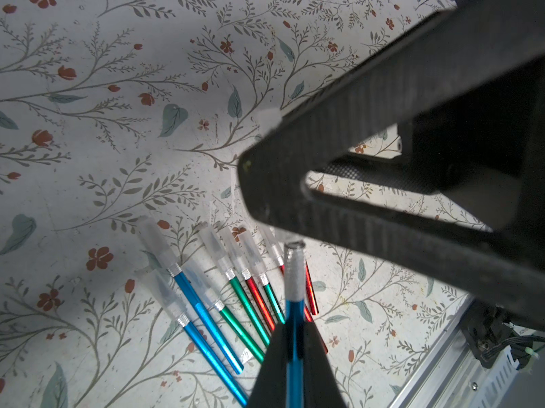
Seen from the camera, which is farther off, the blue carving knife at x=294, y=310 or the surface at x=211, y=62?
Farther: the surface at x=211, y=62
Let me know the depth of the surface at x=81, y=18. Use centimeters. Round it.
The depth is 21 cm.
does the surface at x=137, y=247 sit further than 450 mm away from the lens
no
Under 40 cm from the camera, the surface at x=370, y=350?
yes
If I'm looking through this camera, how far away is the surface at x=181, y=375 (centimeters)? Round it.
Its depth is about 19 cm.
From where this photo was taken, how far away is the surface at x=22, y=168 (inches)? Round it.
The camera is 7 in from the surface at x=22, y=168.
